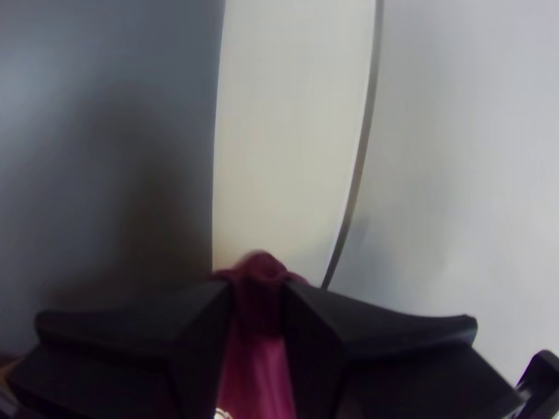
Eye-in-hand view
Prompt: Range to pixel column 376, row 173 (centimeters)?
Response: 54.4 centimeters.

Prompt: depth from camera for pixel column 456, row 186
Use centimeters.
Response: 41.4 centimeters.

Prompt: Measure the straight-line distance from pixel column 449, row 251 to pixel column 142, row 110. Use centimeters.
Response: 89.4 centimeters.

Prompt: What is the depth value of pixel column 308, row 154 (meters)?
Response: 0.674 meters.

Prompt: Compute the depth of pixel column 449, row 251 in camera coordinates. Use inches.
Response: 17.5 inches.

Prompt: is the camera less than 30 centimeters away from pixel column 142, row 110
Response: No.

